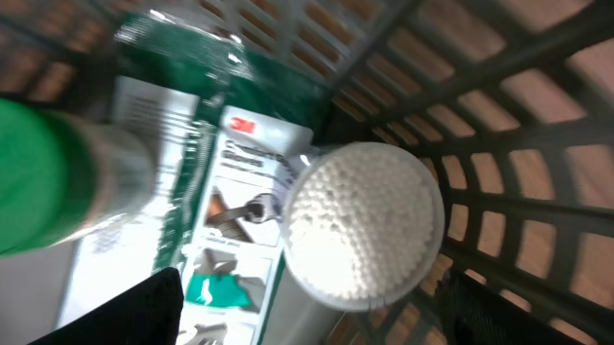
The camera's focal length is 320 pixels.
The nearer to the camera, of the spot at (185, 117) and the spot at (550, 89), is the spot at (550, 89).
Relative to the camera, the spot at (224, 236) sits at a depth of 0.210 meters.
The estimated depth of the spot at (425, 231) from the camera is 0.154 meters.
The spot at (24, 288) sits 0.209 meters from the camera.
